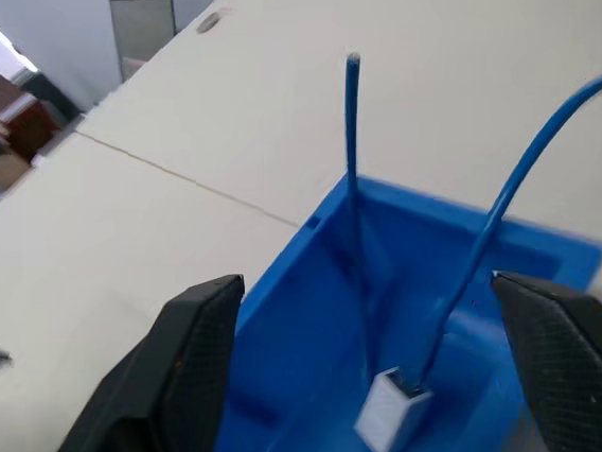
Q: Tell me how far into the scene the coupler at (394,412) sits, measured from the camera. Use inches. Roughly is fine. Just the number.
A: 7
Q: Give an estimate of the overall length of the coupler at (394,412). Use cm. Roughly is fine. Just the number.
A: 3
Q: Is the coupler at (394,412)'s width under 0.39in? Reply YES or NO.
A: NO.
